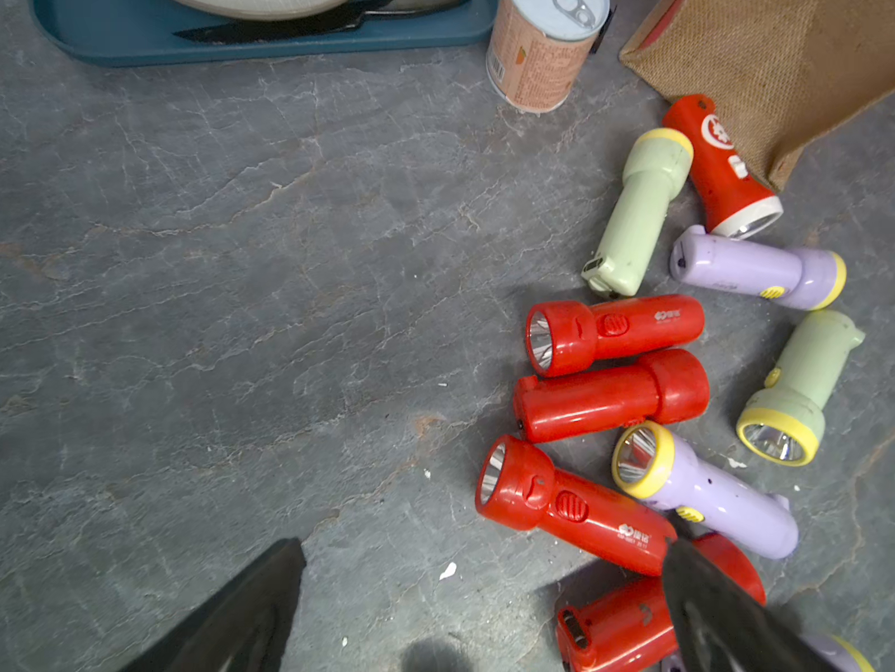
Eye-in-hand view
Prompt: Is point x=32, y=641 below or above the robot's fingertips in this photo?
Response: Below

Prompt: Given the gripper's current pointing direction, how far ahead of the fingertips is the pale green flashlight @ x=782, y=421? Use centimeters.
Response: 13.7

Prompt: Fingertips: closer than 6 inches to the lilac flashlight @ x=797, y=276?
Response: No

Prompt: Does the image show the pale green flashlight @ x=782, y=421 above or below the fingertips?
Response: Above

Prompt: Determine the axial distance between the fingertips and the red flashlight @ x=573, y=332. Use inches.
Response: 5.5

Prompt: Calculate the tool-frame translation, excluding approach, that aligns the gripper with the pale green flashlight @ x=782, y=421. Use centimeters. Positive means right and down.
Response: 20.0, 7.0

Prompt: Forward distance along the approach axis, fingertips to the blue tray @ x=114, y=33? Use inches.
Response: 9.3

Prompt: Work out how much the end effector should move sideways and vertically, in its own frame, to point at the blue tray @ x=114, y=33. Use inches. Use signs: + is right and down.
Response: -9.3, -5.7

